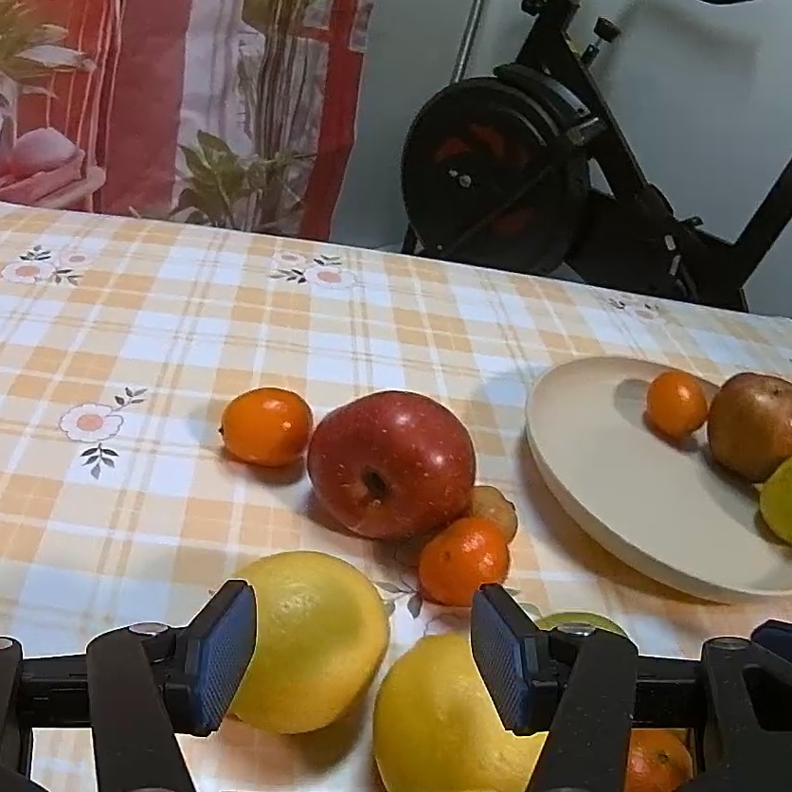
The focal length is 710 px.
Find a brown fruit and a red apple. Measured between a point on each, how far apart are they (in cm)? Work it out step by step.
Brown fruit: pixel (761, 419), depth ≈ 33.9 cm
Red apple: pixel (387, 461), depth ≈ 26.6 cm
Gap in the image plane ≈ 20.7 cm
Depth gap = 33.9 − 26.6 = 7.3 cm
Straight-line distance = √(gap in the image plane² + depth gap²) = √(20.7² + 7.3²) = 21.9 cm
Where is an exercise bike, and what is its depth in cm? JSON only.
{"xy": [497, 153], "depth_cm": 137.6}
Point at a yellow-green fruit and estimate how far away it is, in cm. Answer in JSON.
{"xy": [324, 628], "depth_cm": 19.6}
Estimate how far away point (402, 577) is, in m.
0.281
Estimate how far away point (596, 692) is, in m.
0.082
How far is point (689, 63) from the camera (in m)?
1.274
